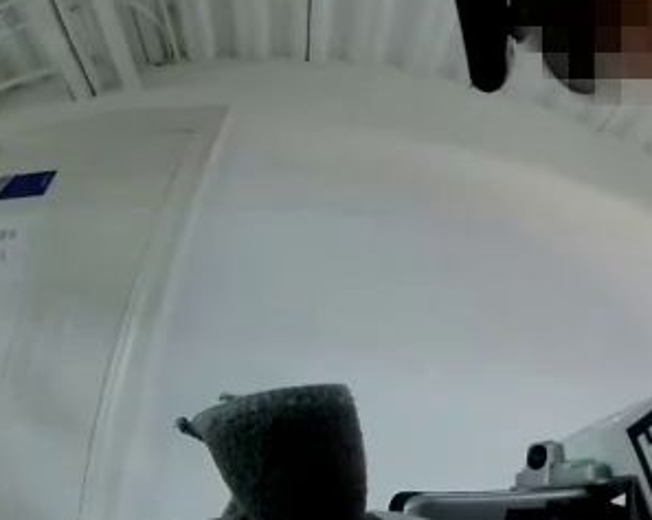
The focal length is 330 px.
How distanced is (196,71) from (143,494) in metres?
1.606

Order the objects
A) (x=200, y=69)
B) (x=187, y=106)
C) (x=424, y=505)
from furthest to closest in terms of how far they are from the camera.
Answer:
(x=200, y=69), (x=187, y=106), (x=424, y=505)

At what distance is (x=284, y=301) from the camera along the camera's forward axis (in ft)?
2.512

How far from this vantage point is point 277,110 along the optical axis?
1.219m

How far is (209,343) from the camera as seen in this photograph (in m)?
0.692

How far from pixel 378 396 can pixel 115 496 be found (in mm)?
602

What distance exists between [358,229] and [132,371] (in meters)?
0.669

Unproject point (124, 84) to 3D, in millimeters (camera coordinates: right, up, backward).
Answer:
(-820, 787, -1261)

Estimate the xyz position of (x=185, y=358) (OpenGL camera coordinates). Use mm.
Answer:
(-311, -207, -667)

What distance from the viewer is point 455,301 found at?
0.811 meters

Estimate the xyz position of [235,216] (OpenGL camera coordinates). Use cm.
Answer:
(-24.3, 12.5, -90.8)

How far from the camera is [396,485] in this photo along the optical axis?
54.3 centimetres

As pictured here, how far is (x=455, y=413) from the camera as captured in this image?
0.638 meters

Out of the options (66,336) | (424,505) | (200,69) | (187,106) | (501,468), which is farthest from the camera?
(200,69)

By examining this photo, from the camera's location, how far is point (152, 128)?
1137 millimetres

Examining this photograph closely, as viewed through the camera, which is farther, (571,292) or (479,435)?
(571,292)

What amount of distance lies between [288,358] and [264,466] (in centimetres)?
63.6

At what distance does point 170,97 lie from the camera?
1262mm

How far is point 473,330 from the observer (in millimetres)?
770

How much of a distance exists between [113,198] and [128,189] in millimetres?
54

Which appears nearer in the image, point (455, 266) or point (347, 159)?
point (455, 266)

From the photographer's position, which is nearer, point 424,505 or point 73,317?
point 424,505

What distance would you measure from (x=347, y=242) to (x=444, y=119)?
775 millimetres
